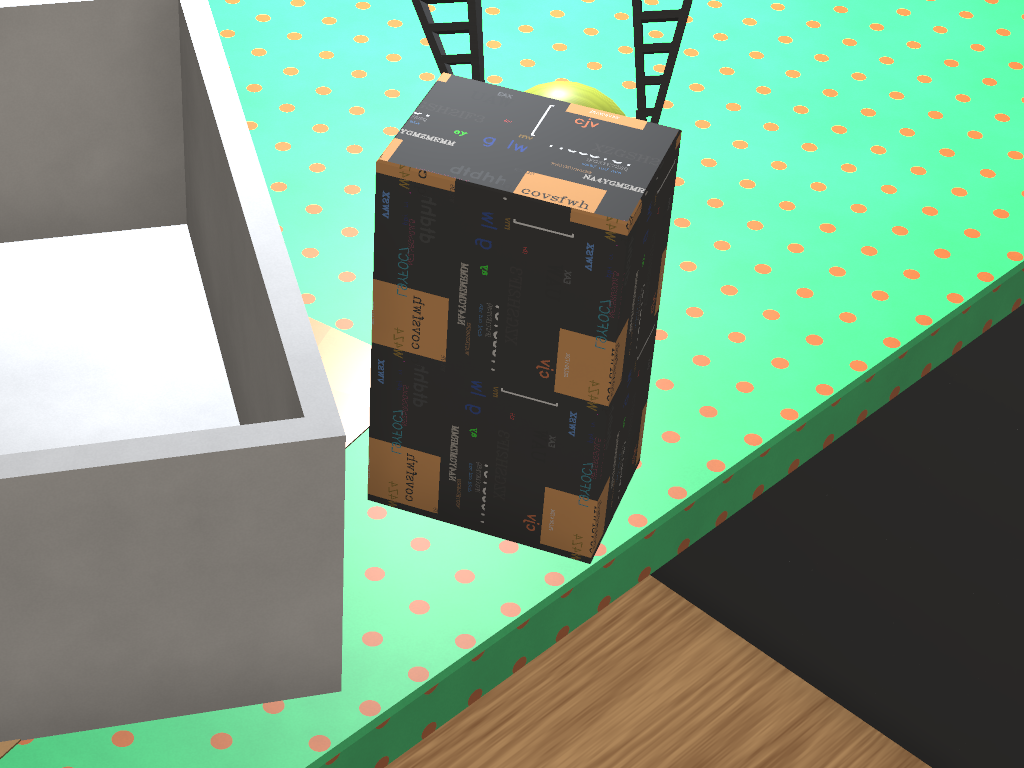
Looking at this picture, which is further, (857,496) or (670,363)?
(857,496)

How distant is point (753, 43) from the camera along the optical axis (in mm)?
1166

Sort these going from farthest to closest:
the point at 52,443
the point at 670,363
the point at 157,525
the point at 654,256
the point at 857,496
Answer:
the point at 857,496
the point at 670,363
the point at 52,443
the point at 654,256
the point at 157,525

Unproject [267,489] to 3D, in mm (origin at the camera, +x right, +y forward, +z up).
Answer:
(-79, 728, -34)

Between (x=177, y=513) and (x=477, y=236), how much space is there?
14.5 cm

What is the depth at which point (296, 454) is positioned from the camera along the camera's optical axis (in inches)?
28.42

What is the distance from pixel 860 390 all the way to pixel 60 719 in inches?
14.74

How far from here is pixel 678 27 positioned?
90.2 centimetres

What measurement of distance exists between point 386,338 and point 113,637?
0.151 meters

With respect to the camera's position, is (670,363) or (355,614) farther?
(670,363)

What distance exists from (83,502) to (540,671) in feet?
4.532

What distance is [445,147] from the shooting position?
0.784 meters

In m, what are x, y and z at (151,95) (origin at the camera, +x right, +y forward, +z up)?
(-0.154, 0.960, 0.123)

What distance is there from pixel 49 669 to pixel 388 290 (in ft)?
0.587

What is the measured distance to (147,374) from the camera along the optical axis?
923 millimetres

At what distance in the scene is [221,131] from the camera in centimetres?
85.5

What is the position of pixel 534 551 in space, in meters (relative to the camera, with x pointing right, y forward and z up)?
(0.009, 0.860, -0.064)

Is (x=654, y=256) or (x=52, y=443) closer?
(x=654, y=256)

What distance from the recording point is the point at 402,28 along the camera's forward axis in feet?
3.793

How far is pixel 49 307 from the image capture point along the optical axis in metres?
0.954

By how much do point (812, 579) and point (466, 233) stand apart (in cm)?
127.7

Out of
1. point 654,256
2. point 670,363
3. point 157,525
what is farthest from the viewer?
point 670,363

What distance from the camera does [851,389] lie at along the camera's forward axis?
3.120 feet
